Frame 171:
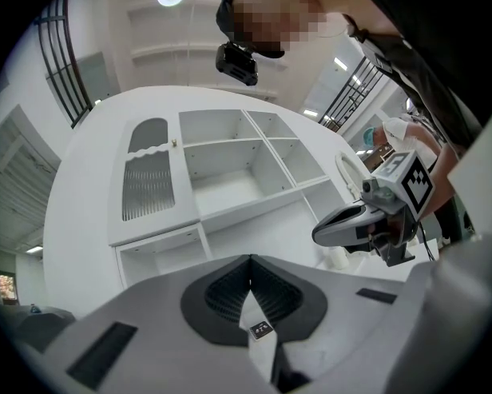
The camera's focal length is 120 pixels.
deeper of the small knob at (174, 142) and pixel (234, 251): pixel (234, 251)
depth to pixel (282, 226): 685 millimeters
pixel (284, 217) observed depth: 719 millimeters
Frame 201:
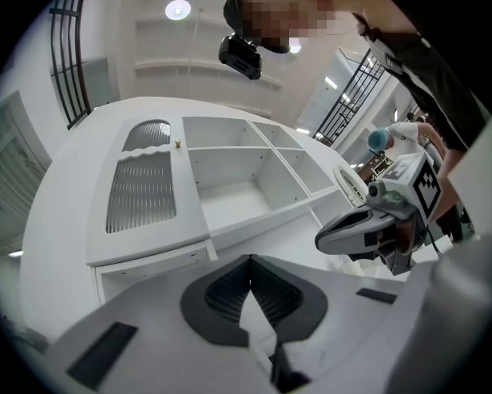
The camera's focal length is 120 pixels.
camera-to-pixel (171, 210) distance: 254 millimeters
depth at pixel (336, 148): 3210 millimeters
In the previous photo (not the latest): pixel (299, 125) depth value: 1364 millimeters
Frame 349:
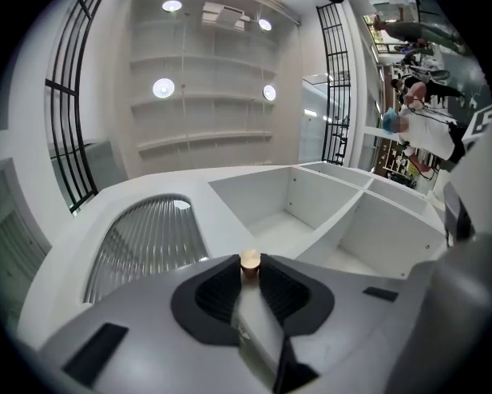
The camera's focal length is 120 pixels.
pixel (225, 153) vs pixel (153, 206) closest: pixel (153, 206)
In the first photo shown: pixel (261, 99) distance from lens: 4382 millimeters
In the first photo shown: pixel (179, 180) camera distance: 369 millimeters
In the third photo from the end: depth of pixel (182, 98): 1055 millimeters
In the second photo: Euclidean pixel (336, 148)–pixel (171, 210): 4595 millimeters
